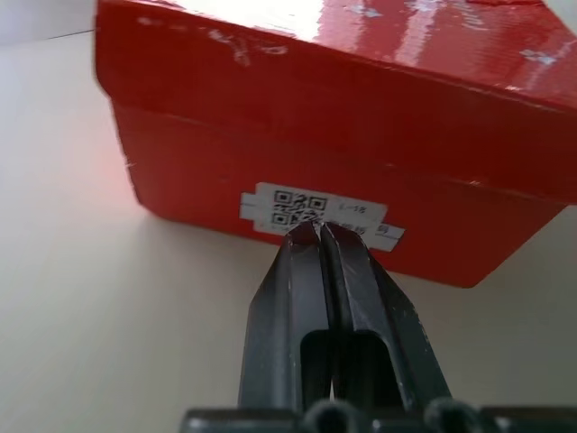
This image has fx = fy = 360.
1. From this vantage point, how far off is point (x=251, y=235), in cm? Digits only.
13.2
2. Checking: how far is point (x=359, y=94) from my camera right now, in cm? Digits only.
8.3
3. What's the distance to point (x=499, y=88) from the camera position, in cm? Digits only.
8.0
4. Depth of point (x=500, y=117) from the viewer, in cm? Digits only.
8.3
5. How far is point (x=357, y=211) from me, looking through this camera, in cm? Digits only.
11.1
